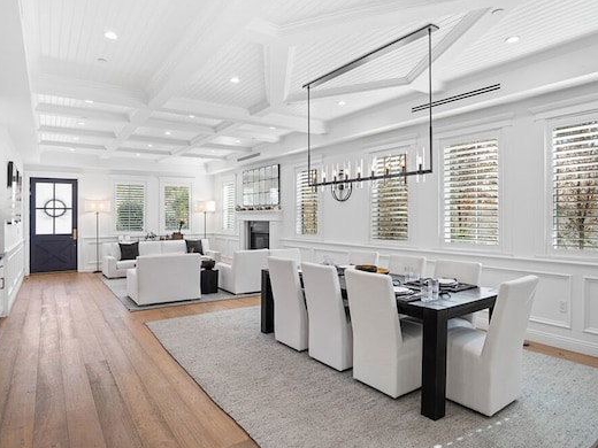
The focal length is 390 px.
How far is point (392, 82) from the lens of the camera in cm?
455

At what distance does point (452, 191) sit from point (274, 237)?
13.8 feet

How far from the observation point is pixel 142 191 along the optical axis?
10.6m

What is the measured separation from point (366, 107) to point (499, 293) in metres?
3.87

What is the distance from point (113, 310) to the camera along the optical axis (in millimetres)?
5612

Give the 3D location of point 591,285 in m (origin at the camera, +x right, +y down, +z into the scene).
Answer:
(2.81, 0.59, 3.74)

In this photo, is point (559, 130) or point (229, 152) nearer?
point (559, 130)

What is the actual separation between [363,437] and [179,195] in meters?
9.73

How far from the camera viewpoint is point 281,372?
11.0ft

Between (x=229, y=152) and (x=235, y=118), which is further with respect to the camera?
(x=229, y=152)

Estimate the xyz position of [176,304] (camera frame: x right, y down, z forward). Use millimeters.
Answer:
(-1816, 1203, 5895)

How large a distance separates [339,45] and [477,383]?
3.02 metres

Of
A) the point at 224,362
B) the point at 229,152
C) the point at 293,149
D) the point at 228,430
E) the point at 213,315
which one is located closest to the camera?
the point at 228,430

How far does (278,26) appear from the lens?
10.4 ft

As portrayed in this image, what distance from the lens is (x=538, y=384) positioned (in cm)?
311

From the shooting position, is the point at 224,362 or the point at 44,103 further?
the point at 44,103

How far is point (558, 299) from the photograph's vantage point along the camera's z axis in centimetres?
399

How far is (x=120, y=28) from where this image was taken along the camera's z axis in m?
3.38

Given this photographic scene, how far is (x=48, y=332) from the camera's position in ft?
15.0

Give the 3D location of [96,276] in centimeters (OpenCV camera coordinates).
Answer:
(-454, 117, 892)

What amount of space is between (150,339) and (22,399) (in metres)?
1.45

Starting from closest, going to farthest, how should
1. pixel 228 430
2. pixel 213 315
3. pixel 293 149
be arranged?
pixel 228 430, pixel 213 315, pixel 293 149

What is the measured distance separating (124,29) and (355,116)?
3484 mm
